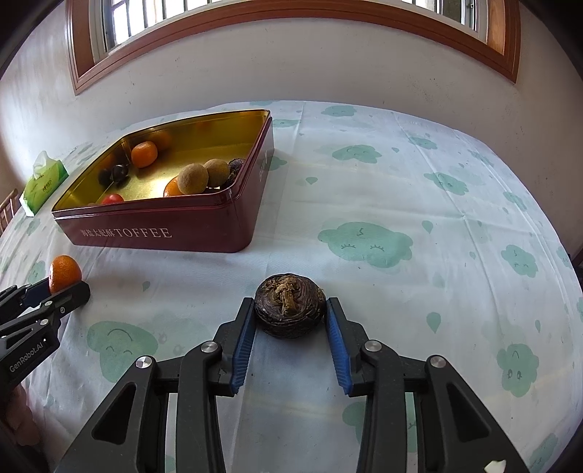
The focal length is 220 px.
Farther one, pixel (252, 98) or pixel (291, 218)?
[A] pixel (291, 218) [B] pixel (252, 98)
B
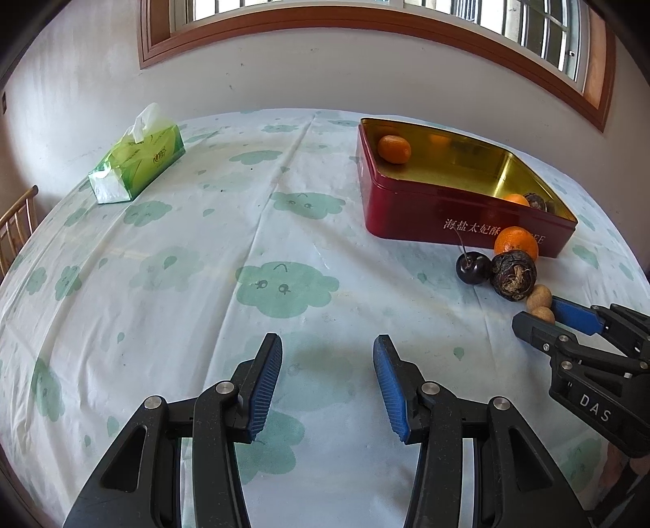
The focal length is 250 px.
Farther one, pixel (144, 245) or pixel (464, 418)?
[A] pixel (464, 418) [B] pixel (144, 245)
B
